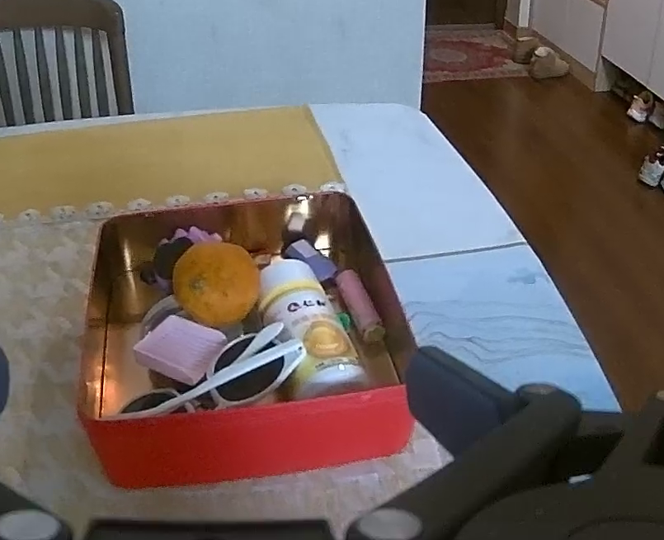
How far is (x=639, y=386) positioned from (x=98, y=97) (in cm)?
137.8

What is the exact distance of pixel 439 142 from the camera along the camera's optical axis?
63.1 cm

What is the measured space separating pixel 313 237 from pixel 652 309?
4.547 feet

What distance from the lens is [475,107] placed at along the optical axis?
93.55 inches

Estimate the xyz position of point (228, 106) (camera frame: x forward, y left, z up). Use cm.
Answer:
(138.1, 23.5, 38.1)

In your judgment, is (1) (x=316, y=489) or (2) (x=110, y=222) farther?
(2) (x=110, y=222)

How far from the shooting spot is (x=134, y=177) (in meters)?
0.560

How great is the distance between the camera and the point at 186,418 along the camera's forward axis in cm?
28.6

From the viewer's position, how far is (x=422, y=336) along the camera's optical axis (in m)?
0.423

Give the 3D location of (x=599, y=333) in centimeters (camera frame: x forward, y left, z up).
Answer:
(145.0, -68.2, -16.9)

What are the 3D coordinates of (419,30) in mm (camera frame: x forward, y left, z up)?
(1371, -223, 556)

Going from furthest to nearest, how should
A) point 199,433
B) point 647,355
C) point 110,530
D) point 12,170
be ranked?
point 647,355 > point 12,170 > point 199,433 > point 110,530

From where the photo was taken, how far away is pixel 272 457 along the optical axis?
31.9cm

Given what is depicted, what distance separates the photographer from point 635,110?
2273 millimetres

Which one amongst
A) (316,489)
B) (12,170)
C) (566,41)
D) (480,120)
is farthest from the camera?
(566,41)

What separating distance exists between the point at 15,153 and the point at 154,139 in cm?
15.8

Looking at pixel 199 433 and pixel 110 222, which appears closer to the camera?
pixel 199 433

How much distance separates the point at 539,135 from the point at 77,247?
6.737ft

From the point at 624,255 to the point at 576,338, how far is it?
4.723 feet

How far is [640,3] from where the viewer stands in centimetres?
204.9

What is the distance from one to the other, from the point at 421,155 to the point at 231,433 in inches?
15.40

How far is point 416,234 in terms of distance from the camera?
1.677 feet
